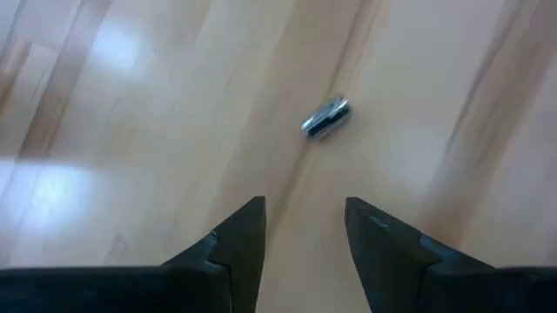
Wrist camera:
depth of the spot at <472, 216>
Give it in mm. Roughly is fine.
110 mm
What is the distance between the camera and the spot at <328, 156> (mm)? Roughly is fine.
126 mm
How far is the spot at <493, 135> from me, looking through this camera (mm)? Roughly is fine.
111 mm
